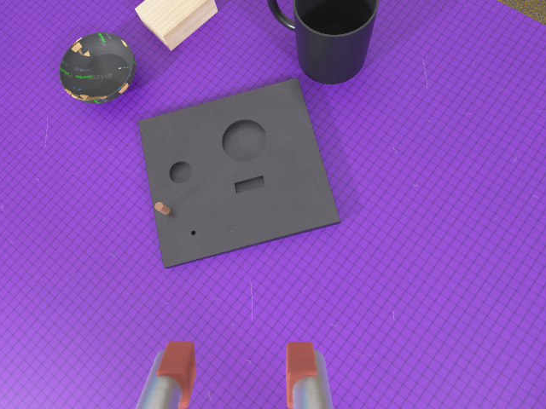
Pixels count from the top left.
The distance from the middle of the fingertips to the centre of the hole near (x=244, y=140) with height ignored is 18.9 centimeters.
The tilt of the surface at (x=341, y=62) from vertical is 1 deg.
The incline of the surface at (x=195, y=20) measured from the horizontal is 90 deg.
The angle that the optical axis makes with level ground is 75 deg.
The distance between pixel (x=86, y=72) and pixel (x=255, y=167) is 23.5 centimeters.
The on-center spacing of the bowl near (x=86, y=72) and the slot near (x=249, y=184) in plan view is 21.9 centimeters.
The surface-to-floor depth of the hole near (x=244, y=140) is 0.9 centimeters.
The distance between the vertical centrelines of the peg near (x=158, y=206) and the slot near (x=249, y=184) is 9.0 centimeters.
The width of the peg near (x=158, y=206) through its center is 0.8 centimeters.
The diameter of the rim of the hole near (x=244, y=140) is 4.8 centimeters.
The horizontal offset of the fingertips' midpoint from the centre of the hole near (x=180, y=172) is 18.6 centimeters.
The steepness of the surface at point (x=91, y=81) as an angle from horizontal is 0 deg.
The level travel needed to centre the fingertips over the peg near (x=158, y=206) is 16.4 centimeters.
